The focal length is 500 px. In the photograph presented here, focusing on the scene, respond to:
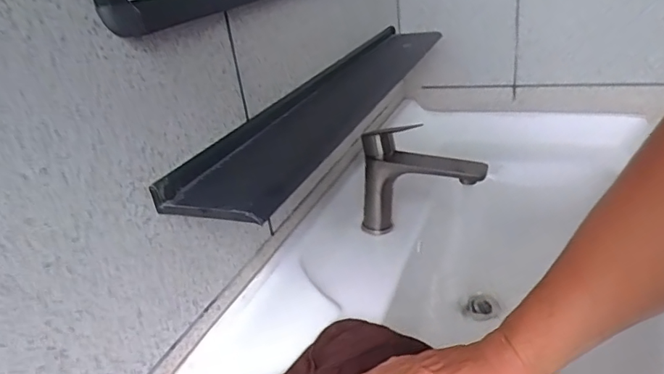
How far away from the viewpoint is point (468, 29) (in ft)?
3.134

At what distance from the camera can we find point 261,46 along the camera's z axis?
1.803ft

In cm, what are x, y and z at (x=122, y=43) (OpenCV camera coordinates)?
(-15.4, -10.5, 36.9)

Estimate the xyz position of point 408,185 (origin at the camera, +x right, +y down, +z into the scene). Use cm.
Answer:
(13.4, -0.2, 88.6)

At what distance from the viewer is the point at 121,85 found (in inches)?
14.74

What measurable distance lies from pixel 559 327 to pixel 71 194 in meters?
0.368

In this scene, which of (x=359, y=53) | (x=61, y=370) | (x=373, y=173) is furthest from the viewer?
(x=359, y=53)

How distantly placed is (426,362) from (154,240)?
0.807ft

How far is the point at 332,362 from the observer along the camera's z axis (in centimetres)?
51.4

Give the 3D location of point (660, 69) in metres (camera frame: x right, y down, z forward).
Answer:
(0.573, -0.204, 0.880)

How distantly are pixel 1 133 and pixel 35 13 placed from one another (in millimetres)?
78

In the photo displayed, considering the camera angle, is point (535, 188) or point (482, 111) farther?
point (482, 111)

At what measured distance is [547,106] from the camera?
983 millimetres

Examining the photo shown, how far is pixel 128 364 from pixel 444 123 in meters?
0.793

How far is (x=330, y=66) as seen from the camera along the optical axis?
0.715 meters

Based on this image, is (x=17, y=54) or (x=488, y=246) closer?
(x=17, y=54)

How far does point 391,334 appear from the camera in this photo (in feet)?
1.830

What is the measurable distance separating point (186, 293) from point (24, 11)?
26.1 cm

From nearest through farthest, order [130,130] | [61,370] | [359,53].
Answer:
1. [61,370]
2. [130,130]
3. [359,53]

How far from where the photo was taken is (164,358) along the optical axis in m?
0.437

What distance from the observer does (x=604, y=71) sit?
0.919 meters

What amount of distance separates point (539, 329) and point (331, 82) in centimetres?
43.1

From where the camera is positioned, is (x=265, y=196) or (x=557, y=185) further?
(x=557, y=185)
